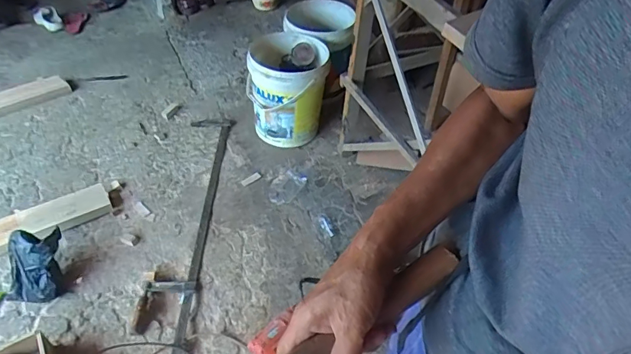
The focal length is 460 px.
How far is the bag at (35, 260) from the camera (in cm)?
138.4
